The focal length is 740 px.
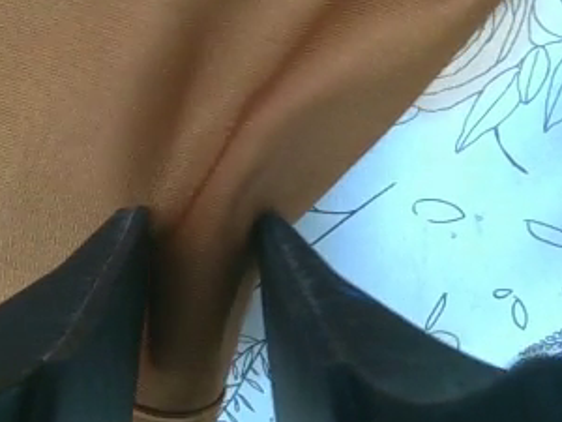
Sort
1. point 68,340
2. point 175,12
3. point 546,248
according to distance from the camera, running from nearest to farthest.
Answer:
point 68,340, point 175,12, point 546,248

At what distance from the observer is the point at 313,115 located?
140 mm

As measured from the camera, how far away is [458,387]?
6.7cm

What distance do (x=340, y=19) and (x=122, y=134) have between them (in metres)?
0.048

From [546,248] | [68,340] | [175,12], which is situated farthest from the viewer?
[546,248]

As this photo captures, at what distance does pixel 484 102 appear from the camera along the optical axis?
0.146 metres

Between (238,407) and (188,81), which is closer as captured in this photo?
(188,81)

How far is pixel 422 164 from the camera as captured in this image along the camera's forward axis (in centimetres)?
15.1

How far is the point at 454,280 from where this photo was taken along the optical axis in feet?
0.535

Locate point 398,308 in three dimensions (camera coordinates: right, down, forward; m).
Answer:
(0.025, 0.021, 0.166)

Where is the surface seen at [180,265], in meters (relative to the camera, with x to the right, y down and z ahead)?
(-0.020, 0.011, 0.148)

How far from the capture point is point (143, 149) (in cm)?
14.5

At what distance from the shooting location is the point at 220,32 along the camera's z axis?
5.35 inches

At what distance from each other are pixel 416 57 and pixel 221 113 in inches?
1.49

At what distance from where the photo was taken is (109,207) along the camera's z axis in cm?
15.1

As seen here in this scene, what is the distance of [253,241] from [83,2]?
57mm

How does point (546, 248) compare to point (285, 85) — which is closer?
point (285, 85)

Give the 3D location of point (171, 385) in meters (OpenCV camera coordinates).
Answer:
(-0.023, 0.035, 0.153)

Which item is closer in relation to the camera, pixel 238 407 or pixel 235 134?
pixel 235 134

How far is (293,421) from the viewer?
9.8cm

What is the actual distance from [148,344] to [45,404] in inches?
3.54

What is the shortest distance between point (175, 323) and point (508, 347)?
75mm
